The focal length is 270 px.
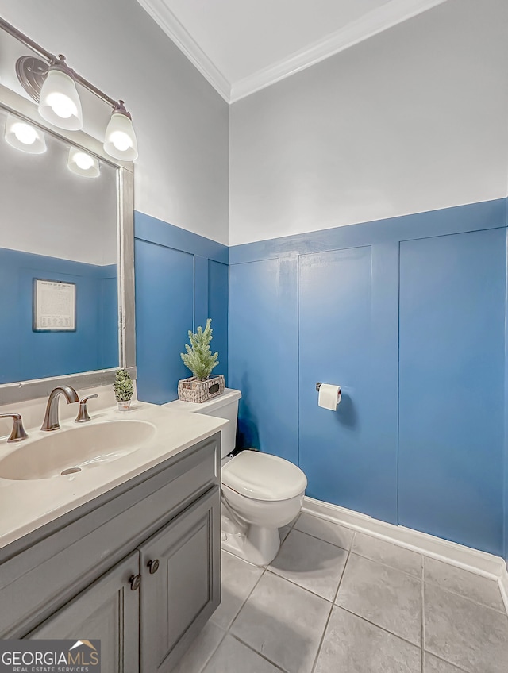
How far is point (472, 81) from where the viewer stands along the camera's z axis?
136 centimetres

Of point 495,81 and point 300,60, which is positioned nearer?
point 495,81

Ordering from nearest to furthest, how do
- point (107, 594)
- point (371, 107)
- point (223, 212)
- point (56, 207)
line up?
point (107, 594)
point (56, 207)
point (371, 107)
point (223, 212)

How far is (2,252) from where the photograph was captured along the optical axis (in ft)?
3.16

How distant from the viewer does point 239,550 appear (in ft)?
4.89

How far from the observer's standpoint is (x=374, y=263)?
1598mm

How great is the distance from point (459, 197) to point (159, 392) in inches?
75.2

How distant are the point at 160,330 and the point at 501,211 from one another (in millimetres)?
1841

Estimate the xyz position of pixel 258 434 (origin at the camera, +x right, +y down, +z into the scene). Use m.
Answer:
(0.03, 0.72, 2.01)

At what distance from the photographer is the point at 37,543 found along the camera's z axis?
559 mm

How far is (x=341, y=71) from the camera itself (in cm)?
168

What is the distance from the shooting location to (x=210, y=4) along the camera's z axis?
4.86 feet

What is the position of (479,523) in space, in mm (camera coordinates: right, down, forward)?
(1151, 953, 1398)

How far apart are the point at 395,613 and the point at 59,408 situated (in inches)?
65.2

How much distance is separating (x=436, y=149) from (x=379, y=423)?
1.52m

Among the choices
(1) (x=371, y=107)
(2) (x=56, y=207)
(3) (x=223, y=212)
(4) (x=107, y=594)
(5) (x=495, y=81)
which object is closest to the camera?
(4) (x=107, y=594)

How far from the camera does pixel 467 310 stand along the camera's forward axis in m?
1.40

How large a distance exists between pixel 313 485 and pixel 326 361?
83 centimetres

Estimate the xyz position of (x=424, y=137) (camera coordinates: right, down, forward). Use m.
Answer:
(0.91, -1.07, 1.47)

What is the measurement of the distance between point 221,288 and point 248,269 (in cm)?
25

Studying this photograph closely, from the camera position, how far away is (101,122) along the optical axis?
49.2 inches

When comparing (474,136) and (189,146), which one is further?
(189,146)
